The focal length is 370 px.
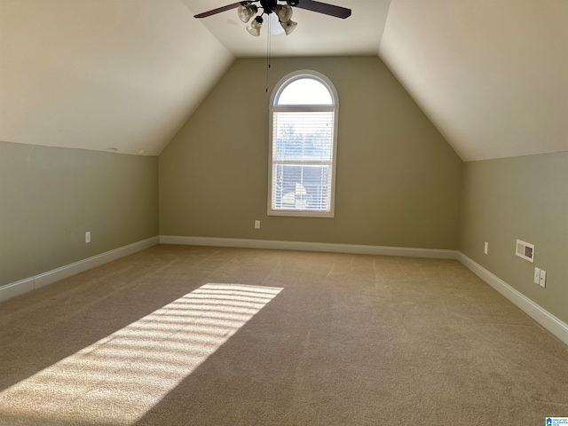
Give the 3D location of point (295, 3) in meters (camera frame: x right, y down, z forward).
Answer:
(0.09, -1.49, 2.67)

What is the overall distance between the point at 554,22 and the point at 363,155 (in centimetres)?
328

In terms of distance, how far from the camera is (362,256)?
16.8 feet

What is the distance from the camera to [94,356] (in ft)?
7.39

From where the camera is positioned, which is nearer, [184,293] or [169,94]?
[184,293]

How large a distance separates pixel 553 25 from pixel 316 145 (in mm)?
3493

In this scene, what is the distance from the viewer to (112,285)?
11.9 ft

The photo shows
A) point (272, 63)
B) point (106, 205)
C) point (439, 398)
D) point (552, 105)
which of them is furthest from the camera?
point (272, 63)

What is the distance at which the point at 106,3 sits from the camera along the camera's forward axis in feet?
9.21

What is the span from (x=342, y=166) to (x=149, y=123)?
2.61m

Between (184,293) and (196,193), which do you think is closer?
(184,293)

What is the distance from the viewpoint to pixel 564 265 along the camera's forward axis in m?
2.64

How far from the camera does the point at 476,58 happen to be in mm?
2875

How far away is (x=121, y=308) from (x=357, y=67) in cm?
417

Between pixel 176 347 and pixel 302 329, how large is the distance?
34.9 inches

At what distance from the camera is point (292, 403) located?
1838 mm

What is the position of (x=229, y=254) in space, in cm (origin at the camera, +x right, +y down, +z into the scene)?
(-74, 56, 511)

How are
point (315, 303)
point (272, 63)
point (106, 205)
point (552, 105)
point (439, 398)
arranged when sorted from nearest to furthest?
point (439, 398), point (552, 105), point (315, 303), point (106, 205), point (272, 63)

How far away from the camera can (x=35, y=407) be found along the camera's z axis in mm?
1740

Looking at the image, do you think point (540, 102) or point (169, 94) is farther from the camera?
point (169, 94)

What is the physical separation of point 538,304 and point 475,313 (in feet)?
1.51

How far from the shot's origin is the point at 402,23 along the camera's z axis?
359 centimetres

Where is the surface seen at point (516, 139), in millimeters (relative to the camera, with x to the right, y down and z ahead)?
(2002, -629, 3219)
